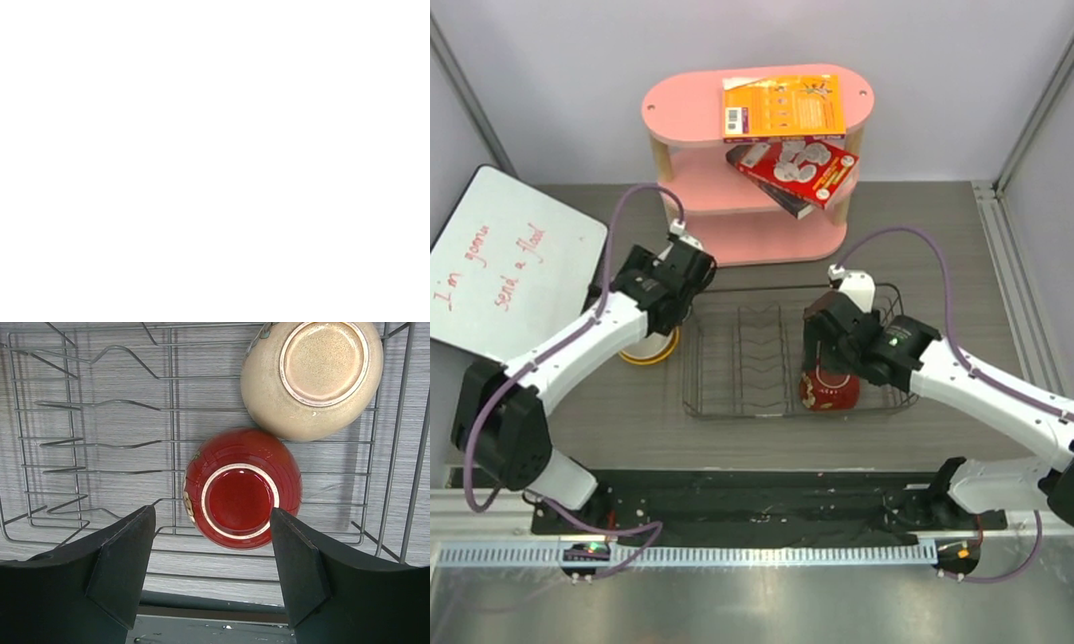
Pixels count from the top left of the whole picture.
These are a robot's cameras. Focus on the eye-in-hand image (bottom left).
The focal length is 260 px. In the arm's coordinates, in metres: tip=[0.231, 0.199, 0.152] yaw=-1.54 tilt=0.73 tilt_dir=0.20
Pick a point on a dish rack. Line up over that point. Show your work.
Dish rack: pixel (173, 389)
Spot straight below the gripper: (222, 496)
Gap right in the image ≈ -0.062 m
Gap up in the image ≈ 0.093 m
Image right, in the arm's axes = (cos(yaw), sin(yaw)) = (cos(-1.54), sin(-1.54)) = (0.031, -1.000)
Image up, in the arm's axes = (-sin(yaw), cos(yaw)) = (1.000, 0.031)
Move = gap right × image right + gap up × image up = -0.062 × (0.031, -1.000) + 0.093 × (1.000, 0.031) = (0.091, 0.065) m
New position = tip + move = (0.231, 0.199) + (0.091, 0.065) = (0.322, 0.264) m
Length of the move = √(0.091² + 0.065²) = 0.112 m
Lined up already (within 0.02 m)? 0.112 ≥ 0.02, so no
